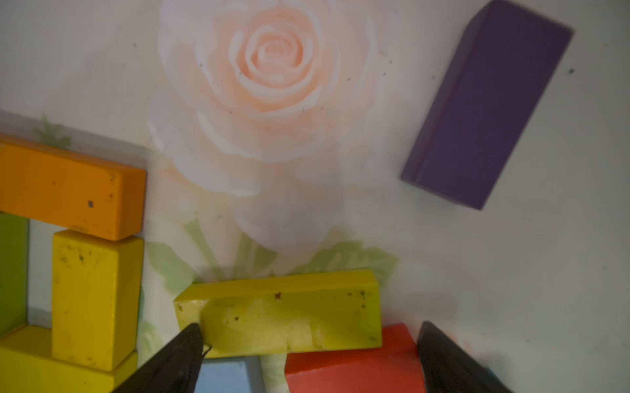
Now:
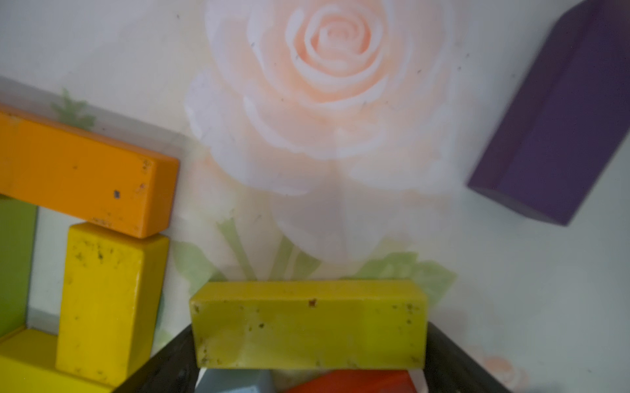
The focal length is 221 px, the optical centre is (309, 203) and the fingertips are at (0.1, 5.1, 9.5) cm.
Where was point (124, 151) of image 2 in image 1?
[93, 167]
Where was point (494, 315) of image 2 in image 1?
[437, 293]
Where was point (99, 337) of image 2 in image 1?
[86, 328]
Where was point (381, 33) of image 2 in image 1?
[312, 47]
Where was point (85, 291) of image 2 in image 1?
[71, 289]
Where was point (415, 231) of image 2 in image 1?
[358, 221]
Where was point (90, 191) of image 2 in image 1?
[67, 202]
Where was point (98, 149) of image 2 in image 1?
[72, 166]
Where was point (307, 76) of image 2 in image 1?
[250, 90]
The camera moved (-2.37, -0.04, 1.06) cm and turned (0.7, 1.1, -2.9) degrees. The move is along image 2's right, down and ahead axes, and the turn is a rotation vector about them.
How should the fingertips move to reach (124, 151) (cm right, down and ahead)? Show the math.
Match in image 1: (93, 167)
Lens distortion: small
Without the rotation = (93, 167) rotated by (-0.7, -1.1, 2.9) degrees = (87, 158)
Disparity in x = 87 - 124 = -37 px
Pixels from centre = 87 - 309 = -222 px
Depth = (focal length * move right - pixels from centre * move ahead) / disparity = (221 * (-2.37) - (-222) * 1.06) / (-37) = (-523.77 - (-235.32)) / (-37) = -288.45 / (-37) = 7.8 cm
Right of the camera: about -6.6 cm
Down from the camera: about -1.7 cm
Offset = (right, down, depth) - fingertips = (-6.6, -1.7, 7.8) - (0.1, 5.1, 9.5) = (-6.7, -6.8, -1.7) cm
Between the fingers? no
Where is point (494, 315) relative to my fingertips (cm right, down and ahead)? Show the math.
Match in image 1: (437, 293)
Lens distortion: small
Without the rotation = (437, 293) rotated by (-0.7, -1.1, 2.9) degrees = (427, 301)
Disparity in x = 427 - 494 = -67 px
Pixels from centre = 427 - 309 = 118 px
Depth = (focal length * move right - pixels from centre * move ahead) / disparity = (221 * (-2.37) - 118 * 1.06) / (-67) = (-523.77 - 125.08) / (-67) = -648.85 / (-67) = 9.7 cm
Right of the camera: about 8.1 cm
Down from the camera: about 4.6 cm
Offset = (right, down, depth) - fingertips = (8.1, 4.6, 9.7) - (0.1, 5.1, 9.5) = (8.0, -0.5, 0.2) cm
Between the fingers? no
